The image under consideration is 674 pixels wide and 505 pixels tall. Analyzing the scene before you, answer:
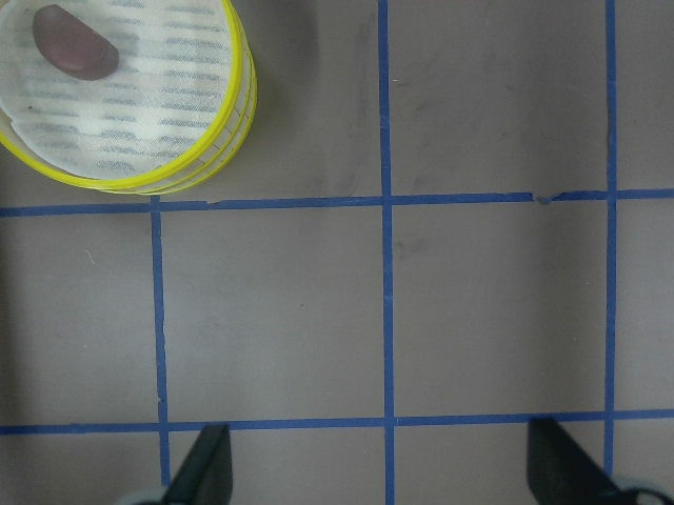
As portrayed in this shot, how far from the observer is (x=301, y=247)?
1.688 feet

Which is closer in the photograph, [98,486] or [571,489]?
[571,489]

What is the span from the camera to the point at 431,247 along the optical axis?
1.688 feet

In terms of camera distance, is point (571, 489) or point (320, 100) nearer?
point (571, 489)

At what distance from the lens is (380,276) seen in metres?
0.52

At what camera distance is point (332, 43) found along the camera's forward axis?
0.50 m

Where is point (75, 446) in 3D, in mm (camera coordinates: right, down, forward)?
(-292, 216, 528)

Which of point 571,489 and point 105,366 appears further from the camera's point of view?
point 105,366

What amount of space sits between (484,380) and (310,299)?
207mm

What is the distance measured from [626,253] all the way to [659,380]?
0.474 feet

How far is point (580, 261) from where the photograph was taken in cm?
51.5

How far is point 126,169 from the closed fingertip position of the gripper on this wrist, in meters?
0.35

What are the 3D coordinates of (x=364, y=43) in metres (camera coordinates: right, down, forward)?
(0.022, -0.212, 0.501)

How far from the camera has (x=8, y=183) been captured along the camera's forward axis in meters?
0.51

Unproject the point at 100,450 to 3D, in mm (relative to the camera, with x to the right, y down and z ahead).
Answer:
(-265, 220, 529)

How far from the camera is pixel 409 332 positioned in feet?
1.71

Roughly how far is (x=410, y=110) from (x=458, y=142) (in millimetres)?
60

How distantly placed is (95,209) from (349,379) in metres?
0.32

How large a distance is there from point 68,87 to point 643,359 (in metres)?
0.63

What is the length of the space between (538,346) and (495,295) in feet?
0.24

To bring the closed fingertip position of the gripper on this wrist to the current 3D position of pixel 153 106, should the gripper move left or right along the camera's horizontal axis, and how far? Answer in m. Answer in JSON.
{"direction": "left", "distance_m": 0.176}

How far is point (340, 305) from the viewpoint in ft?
1.70

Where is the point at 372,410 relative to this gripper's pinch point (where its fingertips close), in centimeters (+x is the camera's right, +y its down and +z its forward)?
(2.0, 11.5, 36.6)

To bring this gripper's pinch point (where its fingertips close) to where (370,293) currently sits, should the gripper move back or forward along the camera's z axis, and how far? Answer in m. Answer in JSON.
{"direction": "forward", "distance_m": 0.358}

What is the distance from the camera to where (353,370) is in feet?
1.72
